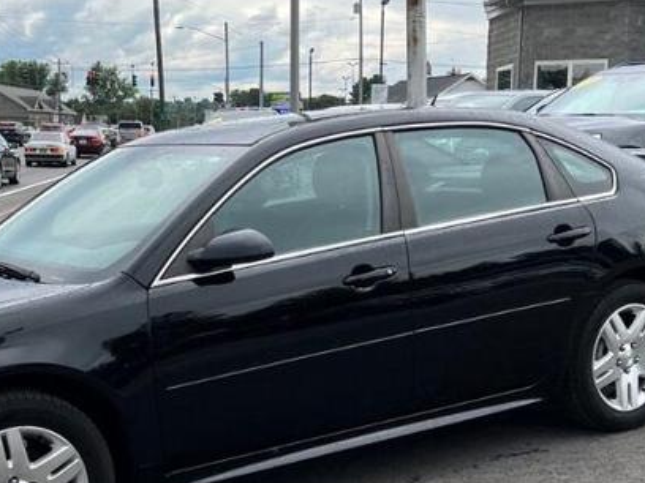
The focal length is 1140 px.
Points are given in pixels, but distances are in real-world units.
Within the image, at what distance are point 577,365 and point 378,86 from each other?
123ft

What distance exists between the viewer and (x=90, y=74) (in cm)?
6677

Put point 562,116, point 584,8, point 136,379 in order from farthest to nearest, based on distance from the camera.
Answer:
point 584,8 → point 562,116 → point 136,379

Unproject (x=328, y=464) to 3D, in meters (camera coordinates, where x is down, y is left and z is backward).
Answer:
(0.99, -0.03, -5.00)

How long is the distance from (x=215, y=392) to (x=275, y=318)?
0.37m

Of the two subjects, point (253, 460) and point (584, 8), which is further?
point (584, 8)

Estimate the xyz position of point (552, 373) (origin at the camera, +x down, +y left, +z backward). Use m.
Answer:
(0.59, -1.02, -5.16)

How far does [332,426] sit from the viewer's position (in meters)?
4.40

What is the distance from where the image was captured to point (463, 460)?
5.04m

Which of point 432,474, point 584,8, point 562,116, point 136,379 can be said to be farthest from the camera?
point 584,8

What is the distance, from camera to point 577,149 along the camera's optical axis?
5489 millimetres

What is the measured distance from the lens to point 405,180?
190 inches

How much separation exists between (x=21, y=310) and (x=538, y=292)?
7.58ft

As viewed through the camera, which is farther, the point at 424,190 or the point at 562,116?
the point at 562,116

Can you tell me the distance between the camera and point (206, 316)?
13.3ft

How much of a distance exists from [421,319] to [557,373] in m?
0.90

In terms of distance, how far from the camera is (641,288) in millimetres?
5417

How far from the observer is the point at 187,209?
4.26m

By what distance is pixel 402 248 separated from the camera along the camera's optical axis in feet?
15.3

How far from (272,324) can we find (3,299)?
99 cm

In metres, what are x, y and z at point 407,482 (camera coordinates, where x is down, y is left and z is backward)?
(1.01, -0.35, -4.75)

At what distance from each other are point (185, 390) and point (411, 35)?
42.4 ft

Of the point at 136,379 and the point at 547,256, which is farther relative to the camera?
the point at 547,256
